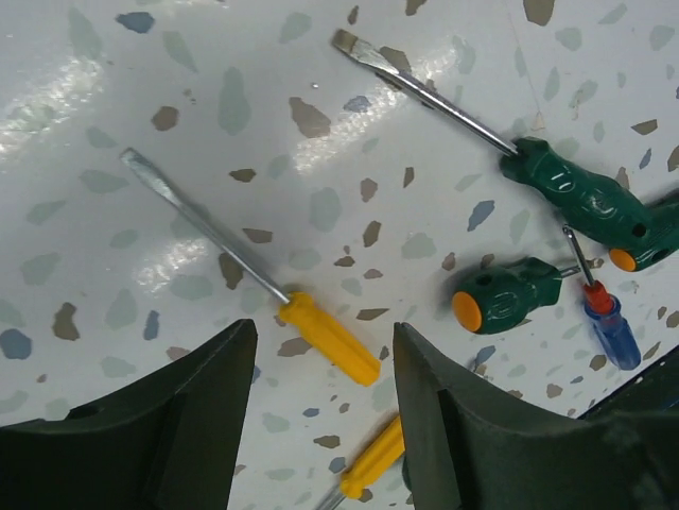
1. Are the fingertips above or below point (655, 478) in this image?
above
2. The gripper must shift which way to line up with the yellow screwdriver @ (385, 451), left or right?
right
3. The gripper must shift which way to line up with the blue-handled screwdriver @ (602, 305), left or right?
right
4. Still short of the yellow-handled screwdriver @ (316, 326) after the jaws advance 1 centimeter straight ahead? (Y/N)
Y
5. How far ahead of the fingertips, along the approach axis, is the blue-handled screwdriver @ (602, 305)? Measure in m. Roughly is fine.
0.07
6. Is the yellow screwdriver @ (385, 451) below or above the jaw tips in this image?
below
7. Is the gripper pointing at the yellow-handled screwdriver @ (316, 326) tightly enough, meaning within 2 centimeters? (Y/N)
N
